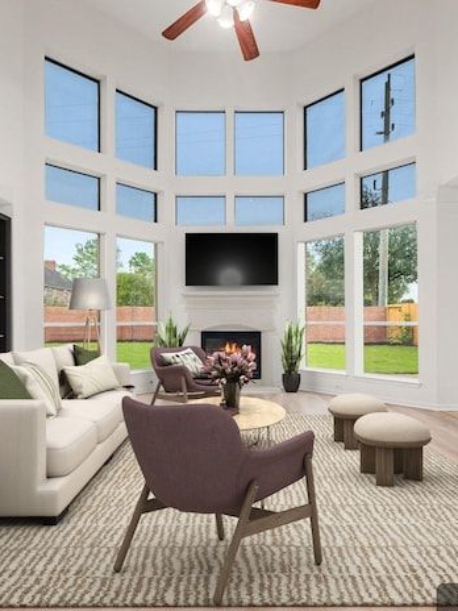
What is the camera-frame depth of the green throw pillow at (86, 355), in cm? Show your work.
Edge pixels: (71, 354), (100, 354)
Physical span across the line of sight: about 27.6 cm
Span in the image = 100 - 71 = 29 px
Focal length: about 540 px
Distance = focal length * physical span / span in the image = 540 * 27.6 / 29 = 513.9 cm
